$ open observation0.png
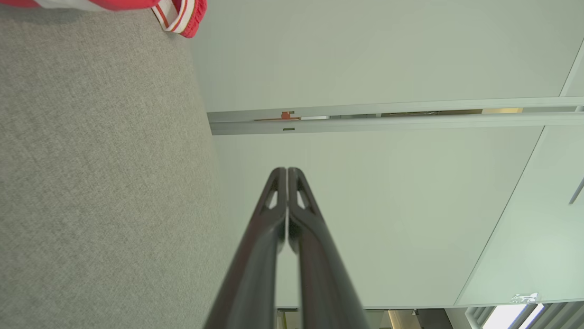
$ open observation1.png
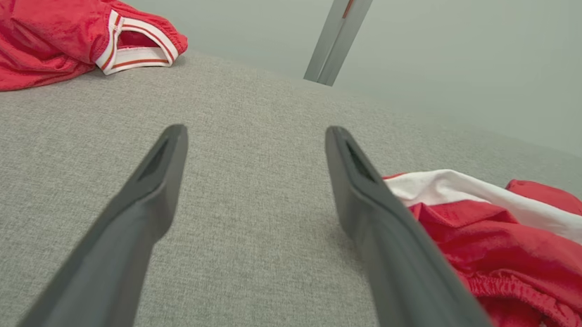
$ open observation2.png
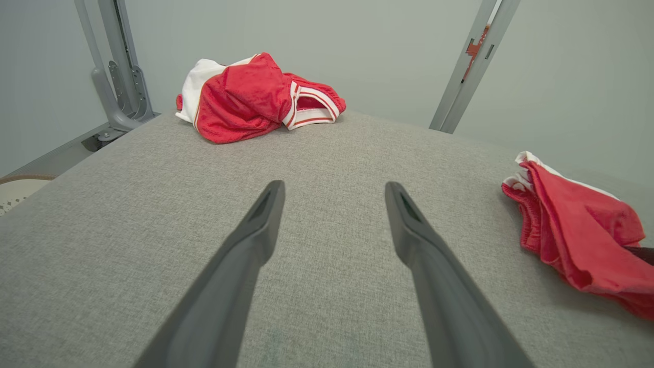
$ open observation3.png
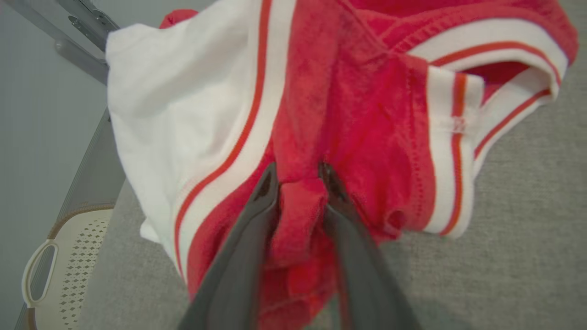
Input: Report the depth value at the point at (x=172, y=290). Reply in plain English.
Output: 119mm.
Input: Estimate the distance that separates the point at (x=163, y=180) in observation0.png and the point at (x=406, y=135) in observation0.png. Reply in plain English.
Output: Estimated: 696mm.
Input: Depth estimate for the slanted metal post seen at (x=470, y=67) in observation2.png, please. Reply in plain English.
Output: Around 641mm.
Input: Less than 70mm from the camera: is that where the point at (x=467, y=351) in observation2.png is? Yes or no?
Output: Yes.
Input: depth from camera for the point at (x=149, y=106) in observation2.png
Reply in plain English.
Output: 890mm or so.
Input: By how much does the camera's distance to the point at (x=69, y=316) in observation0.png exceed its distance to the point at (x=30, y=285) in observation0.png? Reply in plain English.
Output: Something like 22mm.
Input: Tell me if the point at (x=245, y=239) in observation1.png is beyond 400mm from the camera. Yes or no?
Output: No.
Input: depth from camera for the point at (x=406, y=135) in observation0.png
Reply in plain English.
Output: About 766mm.
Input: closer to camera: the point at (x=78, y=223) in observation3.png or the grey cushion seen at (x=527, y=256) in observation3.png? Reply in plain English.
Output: Pretty sure it's the grey cushion seen at (x=527, y=256) in observation3.png.
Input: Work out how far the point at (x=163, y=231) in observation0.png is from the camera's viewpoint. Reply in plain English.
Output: Around 256mm.
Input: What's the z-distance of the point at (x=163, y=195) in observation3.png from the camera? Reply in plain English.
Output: Close to 121mm.
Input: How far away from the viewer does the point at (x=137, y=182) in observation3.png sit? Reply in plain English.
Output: The depth is 126mm.
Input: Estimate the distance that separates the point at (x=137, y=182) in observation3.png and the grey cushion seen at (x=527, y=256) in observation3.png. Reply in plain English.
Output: About 193mm apart.
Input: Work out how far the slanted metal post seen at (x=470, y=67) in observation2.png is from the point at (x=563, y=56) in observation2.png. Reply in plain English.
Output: roughly 212mm
